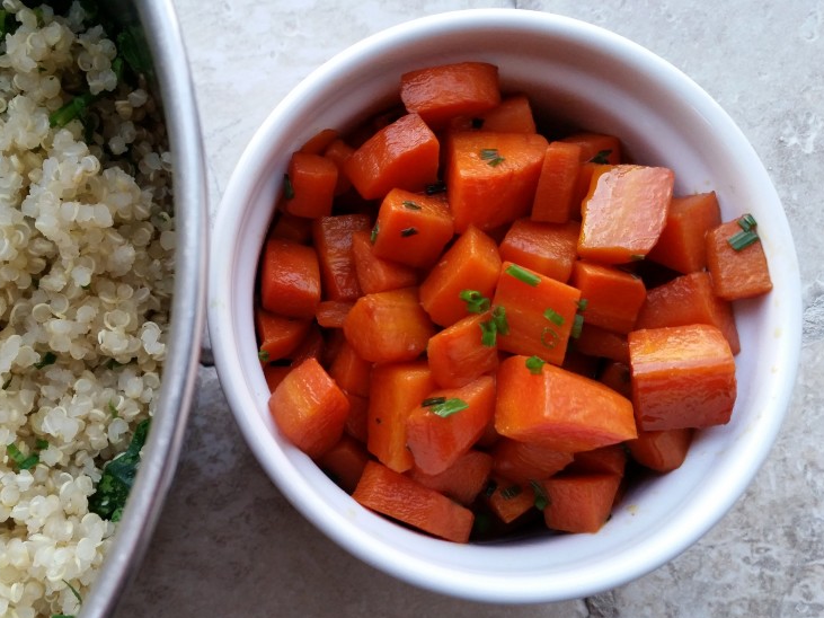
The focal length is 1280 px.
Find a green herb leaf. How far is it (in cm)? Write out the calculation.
Location: (118, 477)
Edges: (100, 517), (148, 420)
Apparent size = sqrt((148 - 100)^2 + (517 - 420)^2) = 108 px
True size: about 1.8 cm
Distance = focal length * true size / apparent size = 1280 * 1.8 / 108 = 21.3 cm
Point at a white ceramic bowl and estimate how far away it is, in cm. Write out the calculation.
Location: (646, 134)
Edges: (448, 14), (604, 588)
Apparent size = sqrt((604 - 448)^2 + (588 - 14)^2) = 595 px
True size: about 9.9 cm
Distance = focal length * true size / apparent size = 1280 * 9.9 / 595 = 21.3 cm
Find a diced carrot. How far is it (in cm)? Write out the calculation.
Location: (559, 408)
Edges: (497, 391), (636, 429)
Apparent size = sqrt((636 - 497)^2 + (429 - 391)^2) = 144 px
True size: about 2.3 cm
Distance = focal length * true size / apparent size = 1280 * 2.3 / 144 = 20.4 cm
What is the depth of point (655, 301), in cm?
21.5
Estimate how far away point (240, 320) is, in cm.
21.7
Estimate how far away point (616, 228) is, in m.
0.210
